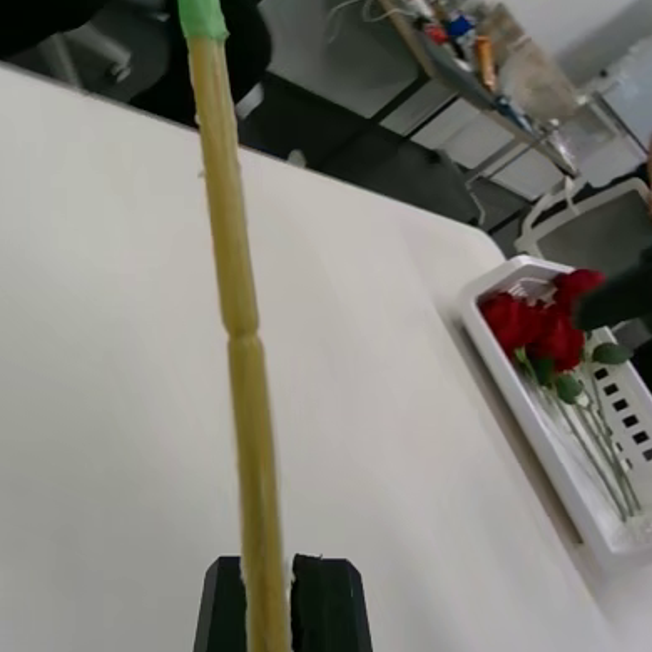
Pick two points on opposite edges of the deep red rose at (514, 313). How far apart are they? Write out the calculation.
Actual span ≈ 7.1 cm
Edges: (502, 293), (532, 342)
Apparent span = sqrt((532 - 502)^2 + (342 - 293)^2) = 57 px
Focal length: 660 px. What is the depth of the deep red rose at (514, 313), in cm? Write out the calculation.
Depth = focal length * actual span / apparent span = 660 * 7.1 / 57 = 82.2 cm
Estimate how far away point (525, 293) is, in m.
0.925
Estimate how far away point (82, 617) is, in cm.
31.2
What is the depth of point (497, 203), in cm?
437.7
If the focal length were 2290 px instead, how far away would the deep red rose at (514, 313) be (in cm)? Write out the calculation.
Depth = focal length * actual span / apparent span = 2290 * 7.1 / 57 = 285.2 cm
